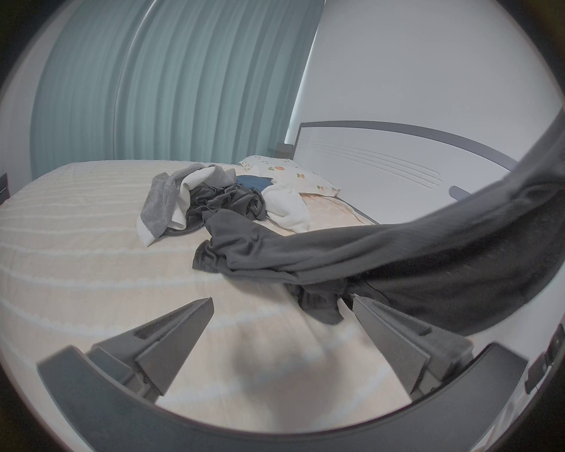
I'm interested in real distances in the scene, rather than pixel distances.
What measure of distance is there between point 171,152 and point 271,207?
1.40 m

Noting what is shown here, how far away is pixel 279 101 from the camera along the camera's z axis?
126.9 cm

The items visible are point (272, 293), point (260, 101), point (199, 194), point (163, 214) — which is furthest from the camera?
point (260, 101)

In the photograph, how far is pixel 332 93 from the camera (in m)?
0.82

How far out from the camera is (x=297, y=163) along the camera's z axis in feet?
3.90

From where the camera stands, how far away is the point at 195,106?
3.348 ft

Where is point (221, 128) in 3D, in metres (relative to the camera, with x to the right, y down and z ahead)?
(-0.564, -0.907, 1.221)

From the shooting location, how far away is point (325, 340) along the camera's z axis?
0.17m

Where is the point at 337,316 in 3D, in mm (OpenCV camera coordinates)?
(82, 135, 201)

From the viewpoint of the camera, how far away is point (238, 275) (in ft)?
0.65

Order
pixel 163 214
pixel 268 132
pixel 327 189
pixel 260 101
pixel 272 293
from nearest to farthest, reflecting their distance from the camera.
pixel 272 293 < pixel 163 214 < pixel 327 189 < pixel 260 101 < pixel 268 132

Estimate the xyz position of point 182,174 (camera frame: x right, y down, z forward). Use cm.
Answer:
(-20.6, -10.5, 27.2)

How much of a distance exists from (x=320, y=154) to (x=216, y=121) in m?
1.01

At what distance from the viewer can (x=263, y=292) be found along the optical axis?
22.4cm

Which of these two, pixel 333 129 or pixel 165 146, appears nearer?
pixel 333 129

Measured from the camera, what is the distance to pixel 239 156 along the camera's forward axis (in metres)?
1.45

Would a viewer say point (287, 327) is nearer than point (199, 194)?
Yes

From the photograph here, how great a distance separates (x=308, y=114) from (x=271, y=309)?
1.40 metres

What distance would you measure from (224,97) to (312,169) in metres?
1.06

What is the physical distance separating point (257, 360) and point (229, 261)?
0.13 metres

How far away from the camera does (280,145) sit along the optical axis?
4.785 ft

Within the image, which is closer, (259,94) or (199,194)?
(199,194)

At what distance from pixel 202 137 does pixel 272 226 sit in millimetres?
1333
